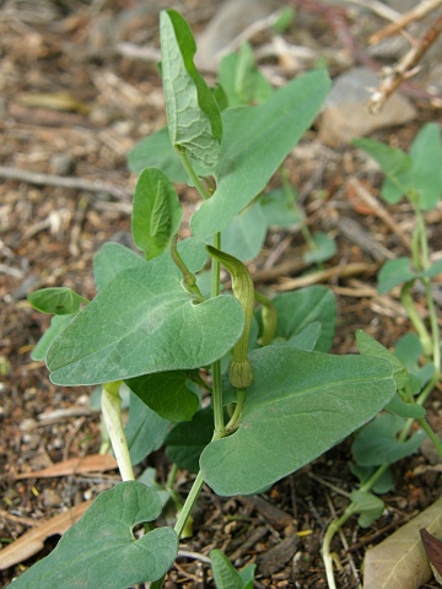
Q1. Would you say the stone at pixel (355, 109) is wider than 10 cm? Answer yes or no.
A1. No.

Q2. In three-dimensional space, how far apart are the stone at pixel (355, 109) and the green stem at pixel (216, 363)? Use centimetres. Tell me briefly.
A2. About 27.6 cm, straight-line.

Q3. Which is the more distant of the green stem at pixel (216, 363) and the stone at pixel (355, 109)? Tell me briefly.
A3. The stone is further away.

Q4. From the camera, how far is the wood chip at pixel (74, 466)? Use centimetres. Tell me briefly.
A4. Depth: 38.9 cm.

